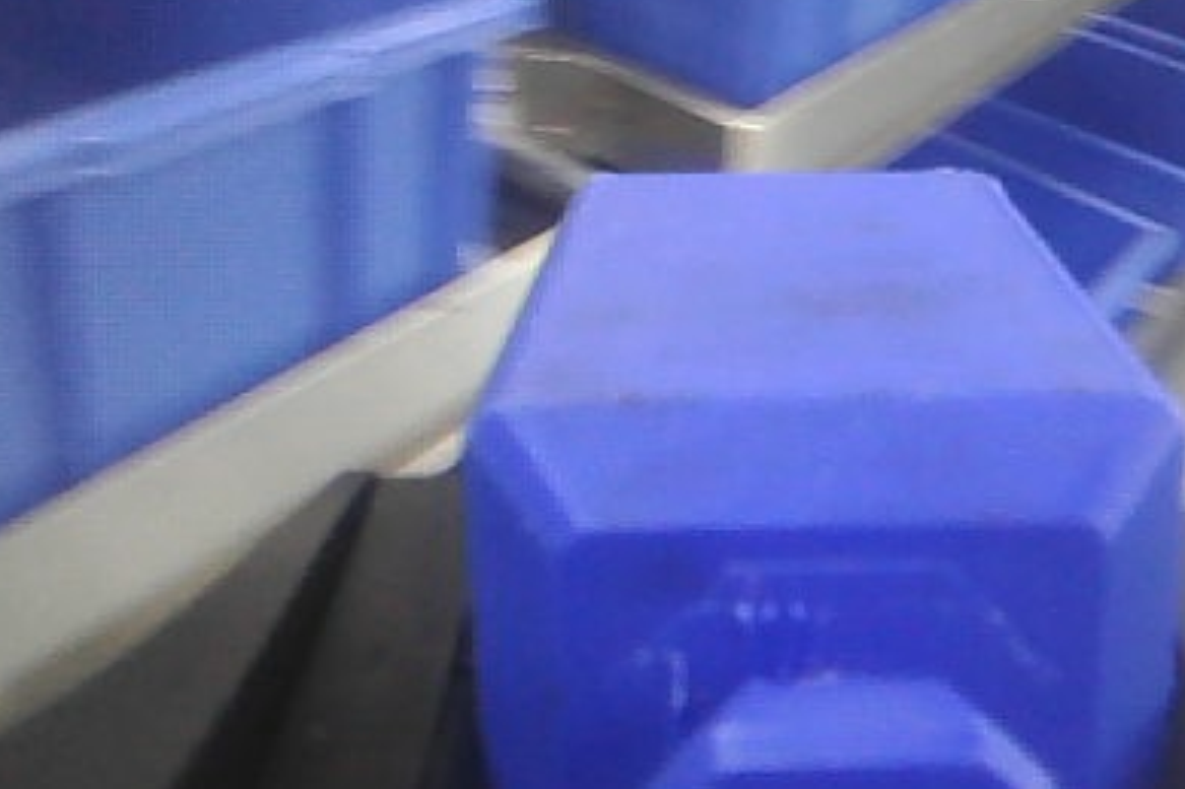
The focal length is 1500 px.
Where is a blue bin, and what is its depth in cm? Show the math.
Location: (824, 467)
Opposite edges: (476, 622), (1174, 622)
Span in the image = 1174 - 476 = 698 px
Physical span ~ 4.1 cm
Depth = focal length * physical span / span in the image = 1500 * 4.1 / 698 = 8.8 cm
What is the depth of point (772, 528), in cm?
8.1
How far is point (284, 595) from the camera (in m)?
0.10
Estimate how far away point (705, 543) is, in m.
0.08
